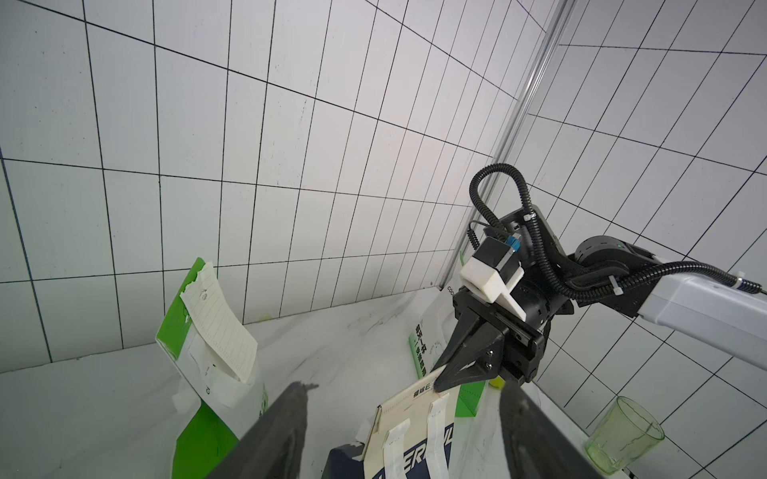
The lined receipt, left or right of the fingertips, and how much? 21.2 cm to the left
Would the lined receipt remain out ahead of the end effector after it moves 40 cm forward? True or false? false
